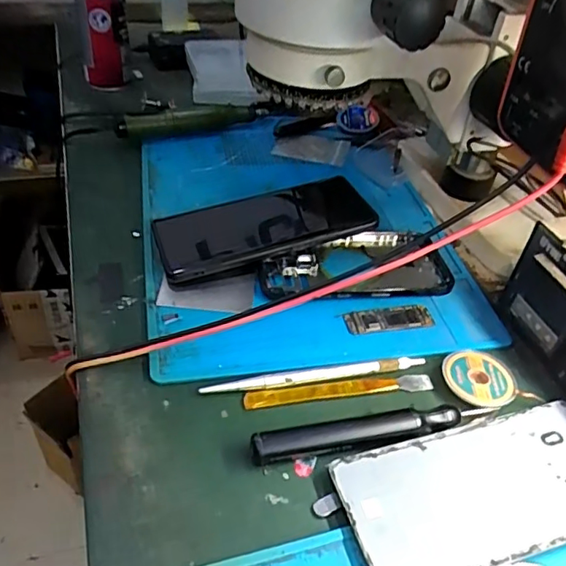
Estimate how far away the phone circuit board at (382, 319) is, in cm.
38.5
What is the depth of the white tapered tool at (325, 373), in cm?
34.4
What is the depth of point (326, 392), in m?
0.34
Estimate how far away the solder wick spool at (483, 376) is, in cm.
34.7
